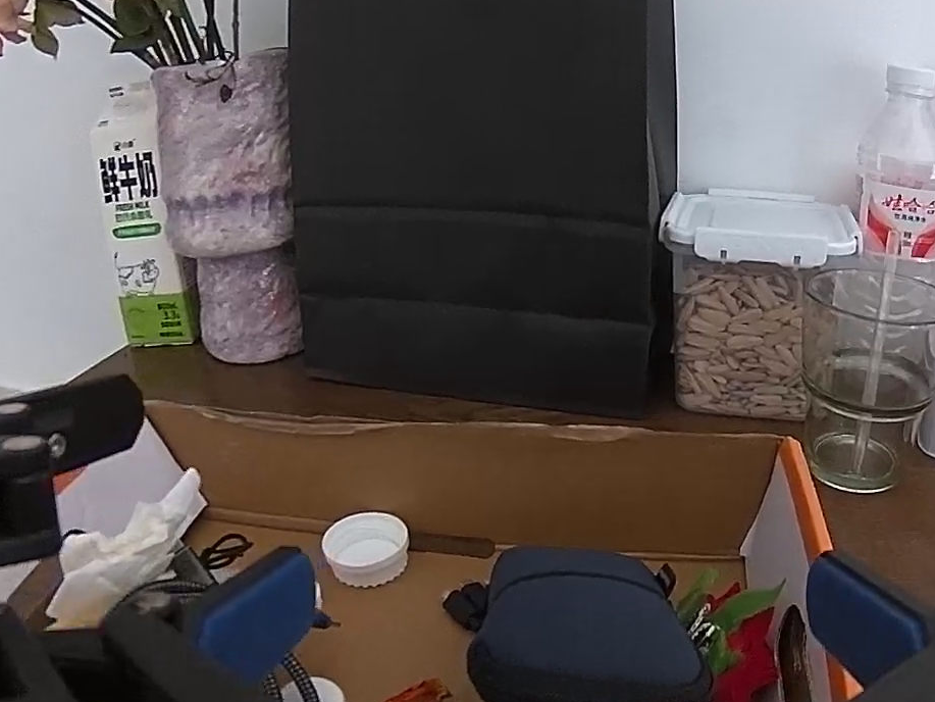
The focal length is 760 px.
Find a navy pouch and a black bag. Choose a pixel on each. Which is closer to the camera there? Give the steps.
Navy pouch: pixel (581, 640), depth ≈ 20.9 cm
Black bag: pixel (479, 55), depth ≈ 42.4 cm
Depths: 20.9 < 42.4
Answer: navy pouch
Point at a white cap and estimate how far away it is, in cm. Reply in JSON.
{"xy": [898, 79], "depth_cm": 42.4}
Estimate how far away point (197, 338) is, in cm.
61.5
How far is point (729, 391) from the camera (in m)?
0.473
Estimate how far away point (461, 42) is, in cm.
42.4
